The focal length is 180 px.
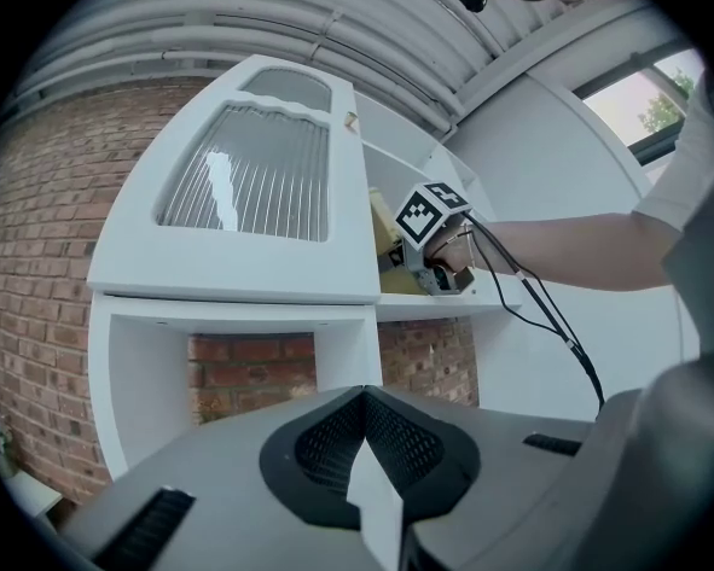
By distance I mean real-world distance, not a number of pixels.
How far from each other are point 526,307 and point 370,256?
0.72 m

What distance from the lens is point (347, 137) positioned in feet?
0.89

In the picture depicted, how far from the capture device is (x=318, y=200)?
209mm

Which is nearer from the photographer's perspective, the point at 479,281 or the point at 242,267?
the point at 242,267

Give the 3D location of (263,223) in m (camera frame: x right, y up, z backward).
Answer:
(-0.095, 0.063, -0.172)

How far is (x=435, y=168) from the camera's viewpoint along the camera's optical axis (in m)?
0.61

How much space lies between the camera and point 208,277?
5.10 inches

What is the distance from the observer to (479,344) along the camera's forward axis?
0.69m

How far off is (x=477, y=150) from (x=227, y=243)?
1586 millimetres

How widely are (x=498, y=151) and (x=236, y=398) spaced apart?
174.5 cm

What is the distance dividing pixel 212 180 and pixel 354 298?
207mm

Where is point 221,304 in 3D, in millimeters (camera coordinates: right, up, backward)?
(-116, -16, -137)

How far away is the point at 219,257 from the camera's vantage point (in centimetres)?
13.8

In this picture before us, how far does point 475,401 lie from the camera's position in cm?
74.5

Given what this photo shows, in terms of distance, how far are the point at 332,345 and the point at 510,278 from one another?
726 millimetres

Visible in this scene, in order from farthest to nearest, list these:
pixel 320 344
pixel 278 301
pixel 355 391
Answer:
pixel 320 344 → pixel 278 301 → pixel 355 391

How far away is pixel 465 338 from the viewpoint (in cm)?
83.1

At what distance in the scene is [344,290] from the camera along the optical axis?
186 mm

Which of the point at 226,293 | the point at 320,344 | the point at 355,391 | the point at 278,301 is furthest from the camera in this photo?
the point at 320,344

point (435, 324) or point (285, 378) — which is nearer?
point (285, 378)

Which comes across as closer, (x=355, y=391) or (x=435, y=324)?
(x=355, y=391)

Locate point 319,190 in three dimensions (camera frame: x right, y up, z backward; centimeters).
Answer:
(-4.8, 12.0, -21.5)

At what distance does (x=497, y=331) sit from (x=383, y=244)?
2.230 ft
